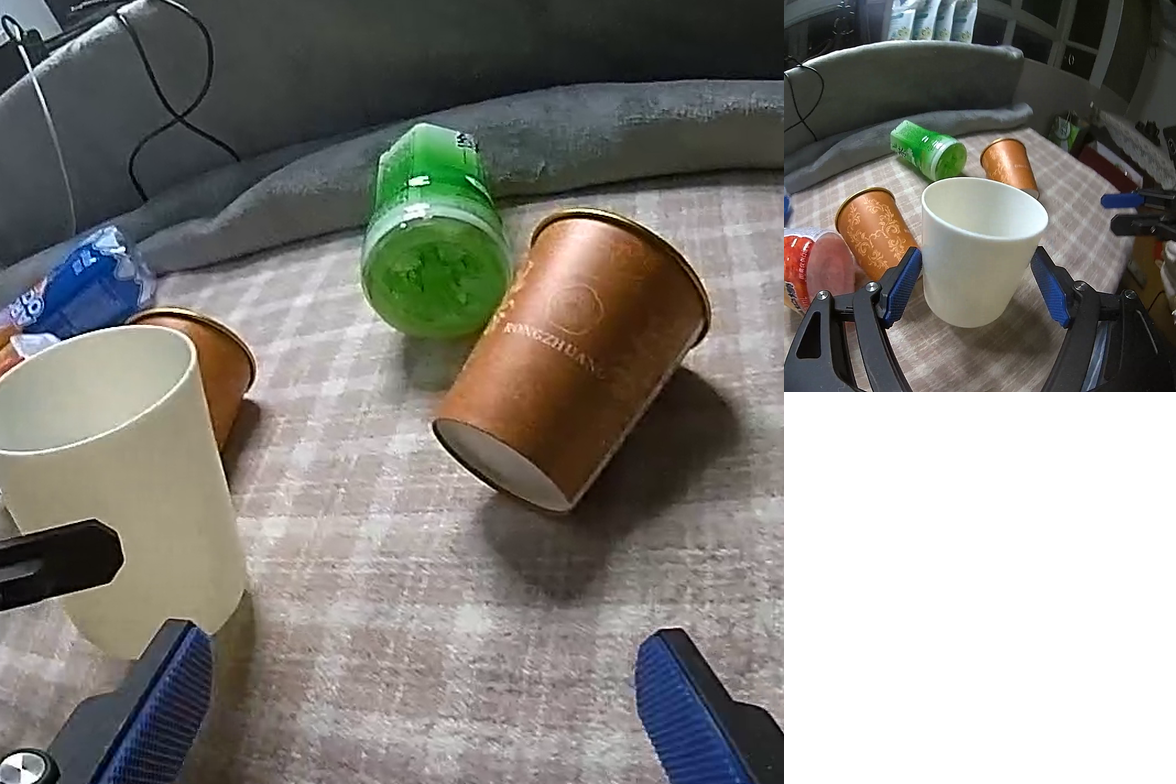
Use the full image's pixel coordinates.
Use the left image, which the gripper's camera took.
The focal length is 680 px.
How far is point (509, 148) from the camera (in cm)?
34.6
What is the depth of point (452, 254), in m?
0.274
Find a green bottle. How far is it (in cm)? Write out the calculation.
Pixel: (436, 247)
Edge pixels: (368, 221), (510, 246)
Size in the image = √((510 − 368)² + (246 − 221)²) = 144 px
Physical size ≈ 6.1 cm
Distance from the camera = focal length × physical size / size in the image = 680 × 6.1 / 144 = 28.8 cm
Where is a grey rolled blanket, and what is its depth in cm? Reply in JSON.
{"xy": [744, 114], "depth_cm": 27.7}
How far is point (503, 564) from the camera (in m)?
0.222
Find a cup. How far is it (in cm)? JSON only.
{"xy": [117, 468], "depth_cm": 17.0}
